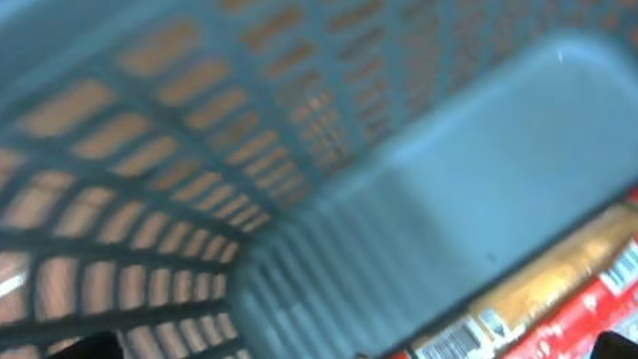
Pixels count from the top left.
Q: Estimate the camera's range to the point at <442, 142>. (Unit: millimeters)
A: Roughly 335 millimeters from the viewpoint.
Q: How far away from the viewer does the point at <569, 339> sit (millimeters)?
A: Roughly 253 millimeters.
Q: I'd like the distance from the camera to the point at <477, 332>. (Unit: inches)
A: The depth is 10.7 inches.
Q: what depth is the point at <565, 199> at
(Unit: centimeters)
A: Around 31.1 centimeters.
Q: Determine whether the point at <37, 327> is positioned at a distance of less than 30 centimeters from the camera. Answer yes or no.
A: Yes.
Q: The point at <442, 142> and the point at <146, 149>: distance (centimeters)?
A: About 22.2 centimeters apart.
